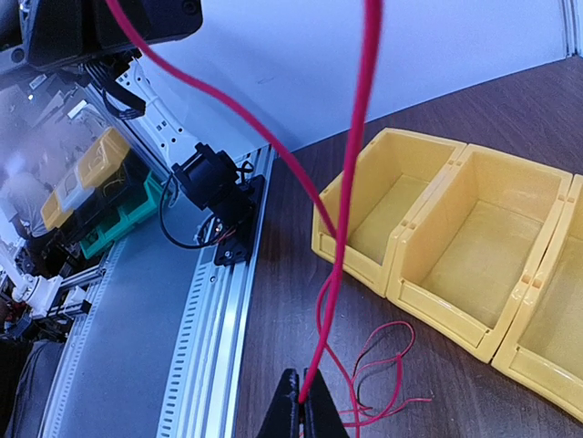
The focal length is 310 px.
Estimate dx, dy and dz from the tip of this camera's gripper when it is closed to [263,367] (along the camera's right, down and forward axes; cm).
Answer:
(-3.9, 11.9, 23.6)

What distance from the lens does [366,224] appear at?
1.291ft

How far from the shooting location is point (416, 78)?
545 millimetres

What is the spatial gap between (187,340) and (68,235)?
61.9 cm

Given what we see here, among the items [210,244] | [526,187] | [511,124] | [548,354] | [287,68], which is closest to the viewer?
[548,354]

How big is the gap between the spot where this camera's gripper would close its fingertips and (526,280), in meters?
0.19

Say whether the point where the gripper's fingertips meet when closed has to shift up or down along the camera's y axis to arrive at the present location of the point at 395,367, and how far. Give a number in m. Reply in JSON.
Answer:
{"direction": "down", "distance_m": 0.088}

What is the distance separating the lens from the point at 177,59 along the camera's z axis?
543 millimetres

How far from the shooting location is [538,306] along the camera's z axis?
217mm

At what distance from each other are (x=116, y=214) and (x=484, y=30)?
37.80 inches

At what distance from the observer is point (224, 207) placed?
19.40 inches

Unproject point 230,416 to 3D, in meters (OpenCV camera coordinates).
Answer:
(-0.076, 0.230, 0.300)

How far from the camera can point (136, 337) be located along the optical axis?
1.535ft

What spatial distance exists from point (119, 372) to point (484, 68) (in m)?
0.90

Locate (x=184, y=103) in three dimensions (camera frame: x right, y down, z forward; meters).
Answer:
(-0.246, -0.249, 0.620)

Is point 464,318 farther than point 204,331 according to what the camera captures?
No

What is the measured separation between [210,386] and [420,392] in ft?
0.82

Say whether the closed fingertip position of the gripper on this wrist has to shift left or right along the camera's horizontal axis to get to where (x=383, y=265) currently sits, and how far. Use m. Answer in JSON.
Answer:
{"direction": "right", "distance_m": 0.081}

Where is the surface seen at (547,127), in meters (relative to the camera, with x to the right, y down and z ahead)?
(0.370, -0.132, 0.336)

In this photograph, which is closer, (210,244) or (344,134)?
(210,244)

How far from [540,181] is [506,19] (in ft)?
1.44

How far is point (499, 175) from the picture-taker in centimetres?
27.3

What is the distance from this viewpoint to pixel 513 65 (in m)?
0.49

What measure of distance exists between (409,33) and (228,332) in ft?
1.93

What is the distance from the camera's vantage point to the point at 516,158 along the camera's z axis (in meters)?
0.25

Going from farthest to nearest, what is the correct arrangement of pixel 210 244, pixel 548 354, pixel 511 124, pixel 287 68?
pixel 287 68
pixel 210 244
pixel 511 124
pixel 548 354

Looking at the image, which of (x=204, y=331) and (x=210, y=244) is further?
(x=210, y=244)
